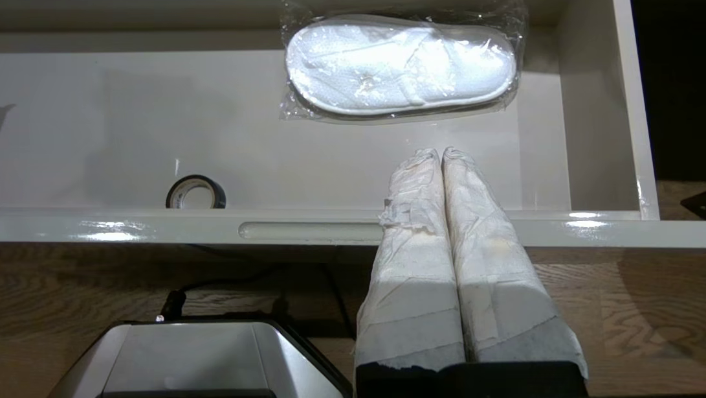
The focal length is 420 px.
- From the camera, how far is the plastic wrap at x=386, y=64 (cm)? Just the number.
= 49.8
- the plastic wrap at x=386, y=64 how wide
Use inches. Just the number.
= 5.3
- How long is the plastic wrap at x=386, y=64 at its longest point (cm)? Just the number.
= 28.5
